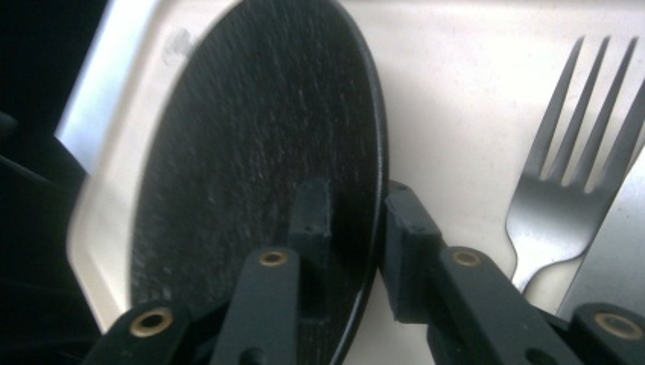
distance camera to point (175,43) - 277 mm.
straight-line distance point (522,126) to point (592,110) - 19 mm.
line length point (589,274) to point (104,244) - 331 mm.
distance point (175,43) to point (408,177) - 242 mm.
point (104,244) distance from lens - 287 mm.
distance camera to point (578,120) - 104 mm.
